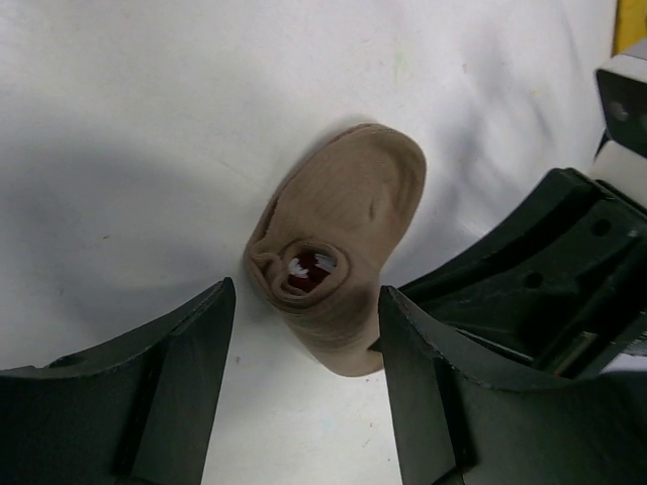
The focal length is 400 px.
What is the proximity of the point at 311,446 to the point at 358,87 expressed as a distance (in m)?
0.201

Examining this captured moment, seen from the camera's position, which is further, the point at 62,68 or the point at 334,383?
the point at 334,383

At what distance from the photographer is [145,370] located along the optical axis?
0.250 ft

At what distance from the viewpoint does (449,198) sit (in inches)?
10.31

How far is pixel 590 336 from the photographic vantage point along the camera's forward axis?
174 mm

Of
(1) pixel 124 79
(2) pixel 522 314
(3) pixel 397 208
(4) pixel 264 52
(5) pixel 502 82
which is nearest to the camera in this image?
(1) pixel 124 79

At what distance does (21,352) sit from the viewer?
11.9cm

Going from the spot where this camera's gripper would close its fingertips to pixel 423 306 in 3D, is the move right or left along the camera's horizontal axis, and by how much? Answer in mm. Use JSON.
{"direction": "right", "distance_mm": 55}

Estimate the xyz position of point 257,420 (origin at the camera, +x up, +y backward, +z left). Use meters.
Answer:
(-0.089, -0.198, 0.033)

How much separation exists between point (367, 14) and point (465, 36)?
84mm

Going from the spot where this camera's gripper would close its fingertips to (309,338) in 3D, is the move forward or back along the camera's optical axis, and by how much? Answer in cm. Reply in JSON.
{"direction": "forward", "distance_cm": 2.1}

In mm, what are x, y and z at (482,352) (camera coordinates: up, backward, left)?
(-23, -86, -35)

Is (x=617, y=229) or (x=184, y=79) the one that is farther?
(x=617, y=229)

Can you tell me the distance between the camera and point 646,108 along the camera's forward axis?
5.93 inches

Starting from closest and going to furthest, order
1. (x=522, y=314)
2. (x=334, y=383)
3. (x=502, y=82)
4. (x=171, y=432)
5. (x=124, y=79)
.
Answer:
(x=171, y=432)
(x=124, y=79)
(x=522, y=314)
(x=334, y=383)
(x=502, y=82)

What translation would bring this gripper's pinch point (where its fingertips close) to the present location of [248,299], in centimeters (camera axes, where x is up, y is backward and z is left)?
(-0.6, -2.5, 2.7)

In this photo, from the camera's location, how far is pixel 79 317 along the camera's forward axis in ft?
0.417

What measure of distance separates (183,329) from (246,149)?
8.0 cm

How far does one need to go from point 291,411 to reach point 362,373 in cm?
4.7

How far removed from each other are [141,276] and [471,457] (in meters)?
0.116

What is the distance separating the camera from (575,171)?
187 mm

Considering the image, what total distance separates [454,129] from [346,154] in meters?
0.102

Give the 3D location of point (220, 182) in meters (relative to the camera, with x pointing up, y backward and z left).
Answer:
(0.023, -0.148, 0.038)

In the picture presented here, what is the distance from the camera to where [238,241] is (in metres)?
0.160

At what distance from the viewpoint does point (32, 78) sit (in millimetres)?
103

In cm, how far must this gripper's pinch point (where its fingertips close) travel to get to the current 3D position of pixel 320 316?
1.4

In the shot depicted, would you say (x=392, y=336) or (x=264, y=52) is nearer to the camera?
(x=392, y=336)
